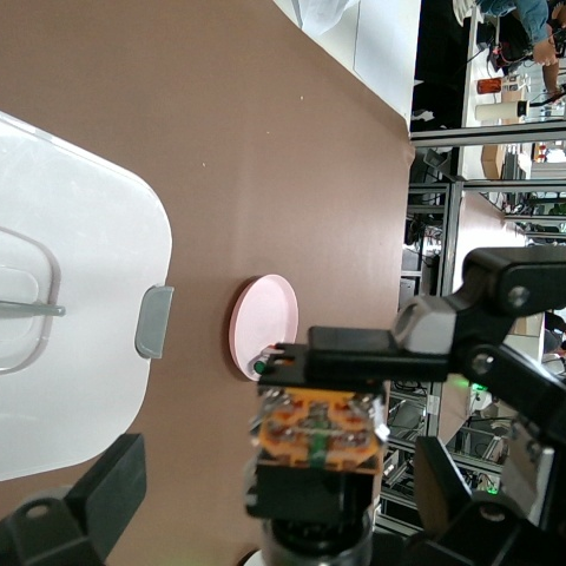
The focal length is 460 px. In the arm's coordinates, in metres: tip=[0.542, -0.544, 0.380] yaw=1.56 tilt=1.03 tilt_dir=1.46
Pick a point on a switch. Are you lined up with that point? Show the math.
Switch: pixel (318, 430)
Going straight down, the gripper lands at: (279, 460)
Error right in the image ≈ 0.002 m
Error up in the image ≈ 0.015 m
Image right, in the arm's axes = (cos(yaw), sin(yaw)) = (cos(1.56), sin(1.56)) = (0.011, 1.000)
Image up, in the arm's axes = (-sin(yaw), cos(yaw)) = (-1.000, 0.011)
Move = error right × image right + error up × image up = 0.002 × (0.011, 1.000) + 0.015 × (-1.000, 0.011) = (-0.015, 0.002) m
Goal = tip + move = (0.542, -0.544) + (-0.015, 0.002) = (0.527, -0.542) m
Length of the move = √((-0.015)² + 0.002²) = 0.015 m
Lined up (within 0.02 m)? 0.015 < 0.02, so yes
